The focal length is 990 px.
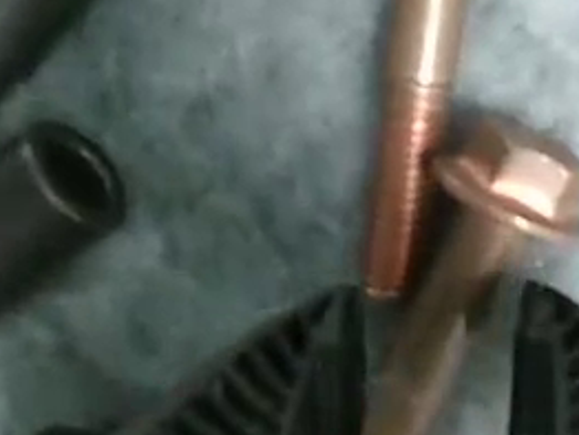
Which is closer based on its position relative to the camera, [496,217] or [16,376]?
[496,217]

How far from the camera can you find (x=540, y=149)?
115mm

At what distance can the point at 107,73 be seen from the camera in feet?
0.48

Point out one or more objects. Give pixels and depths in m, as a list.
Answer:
- bolt (507, 184): 0.114 m

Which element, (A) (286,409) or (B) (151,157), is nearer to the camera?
(A) (286,409)

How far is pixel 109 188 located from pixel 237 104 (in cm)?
2.2

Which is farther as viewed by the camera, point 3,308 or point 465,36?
point 3,308

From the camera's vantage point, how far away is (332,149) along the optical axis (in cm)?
13.5

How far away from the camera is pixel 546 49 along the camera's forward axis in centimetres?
12.2

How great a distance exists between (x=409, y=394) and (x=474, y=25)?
0.05 metres

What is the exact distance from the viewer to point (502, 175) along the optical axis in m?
0.11

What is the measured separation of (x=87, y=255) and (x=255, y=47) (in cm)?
3.9

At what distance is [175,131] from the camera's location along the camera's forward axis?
0.14m

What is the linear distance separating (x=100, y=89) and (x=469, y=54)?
0.05 meters

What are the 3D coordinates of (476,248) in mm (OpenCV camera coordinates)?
(23, 4, 121)

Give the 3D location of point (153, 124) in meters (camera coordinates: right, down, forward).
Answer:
(-0.019, -0.013, 0.144)

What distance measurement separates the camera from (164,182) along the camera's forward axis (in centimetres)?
14.4

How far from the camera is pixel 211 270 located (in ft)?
0.47
